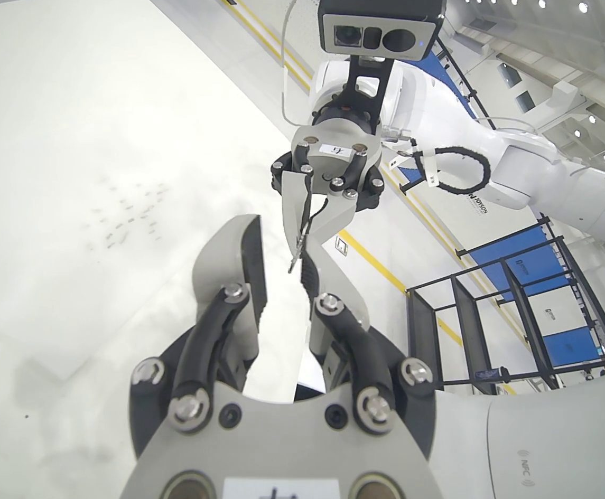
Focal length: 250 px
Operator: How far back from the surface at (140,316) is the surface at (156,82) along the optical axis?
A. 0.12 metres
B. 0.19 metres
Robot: A
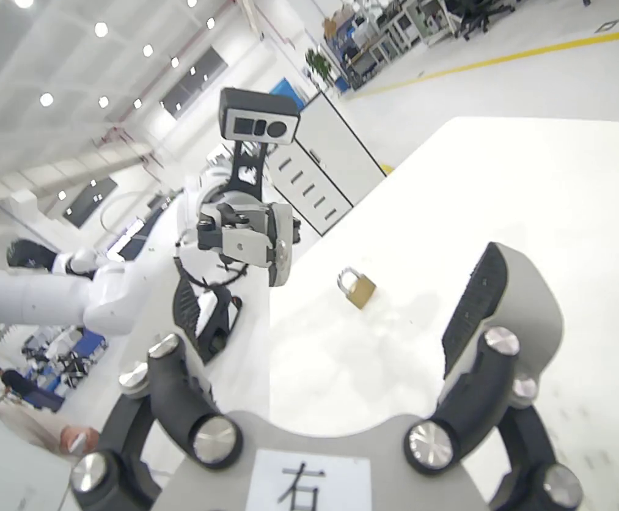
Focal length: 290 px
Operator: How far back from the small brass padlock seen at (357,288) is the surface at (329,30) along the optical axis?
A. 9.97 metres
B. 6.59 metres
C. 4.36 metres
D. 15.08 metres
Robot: C
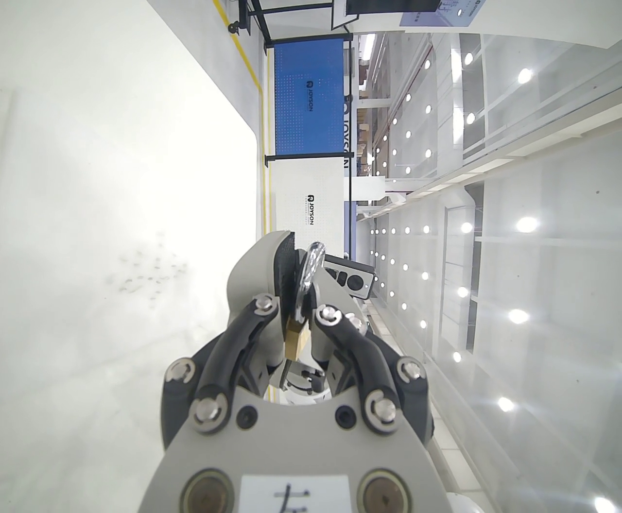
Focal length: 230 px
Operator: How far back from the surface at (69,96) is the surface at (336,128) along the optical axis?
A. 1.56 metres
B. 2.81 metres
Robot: B
